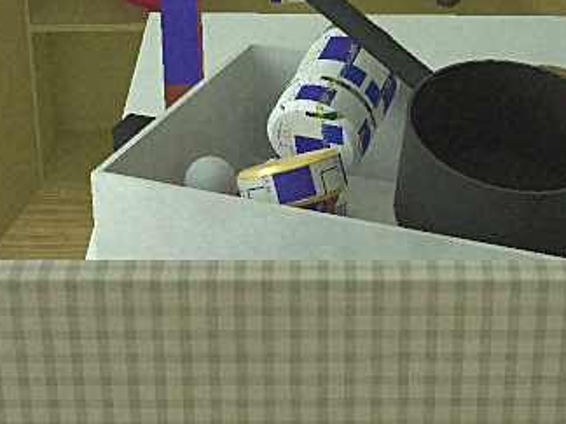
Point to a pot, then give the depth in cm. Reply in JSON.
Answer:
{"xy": [486, 140], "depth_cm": 142.7}

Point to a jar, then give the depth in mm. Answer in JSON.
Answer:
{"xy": [332, 100], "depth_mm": 1387}

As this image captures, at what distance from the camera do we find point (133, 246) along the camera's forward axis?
1354 mm

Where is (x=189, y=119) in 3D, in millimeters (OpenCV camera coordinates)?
(-81, -80, 1477)

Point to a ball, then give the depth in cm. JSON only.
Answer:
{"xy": [212, 177], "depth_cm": 140.0}

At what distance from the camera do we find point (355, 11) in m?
1.38

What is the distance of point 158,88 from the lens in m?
1.79

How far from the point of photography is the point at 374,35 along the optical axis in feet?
4.50

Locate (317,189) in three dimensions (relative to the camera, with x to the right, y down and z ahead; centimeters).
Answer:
(2.6, -1.8, 131.7)

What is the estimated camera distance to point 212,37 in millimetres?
1914

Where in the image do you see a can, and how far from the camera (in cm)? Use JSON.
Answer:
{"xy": [296, 178], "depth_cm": 131.3}

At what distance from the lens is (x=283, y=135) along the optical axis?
141.3cm

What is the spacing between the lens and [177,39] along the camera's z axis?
5.365 ft

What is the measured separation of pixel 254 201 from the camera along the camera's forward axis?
1293mm
